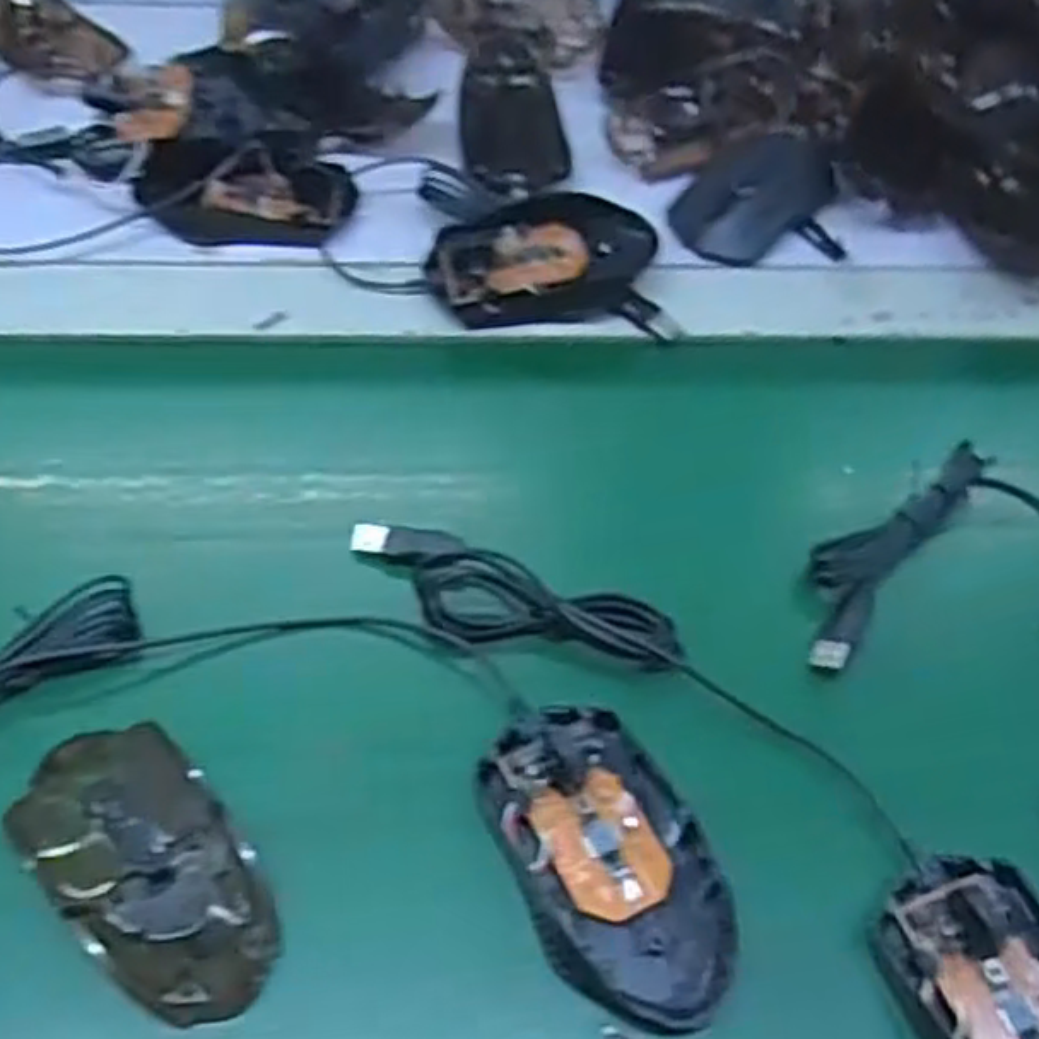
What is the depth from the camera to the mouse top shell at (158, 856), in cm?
38.3
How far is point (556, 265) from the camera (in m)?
0.560
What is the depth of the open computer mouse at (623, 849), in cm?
39.3
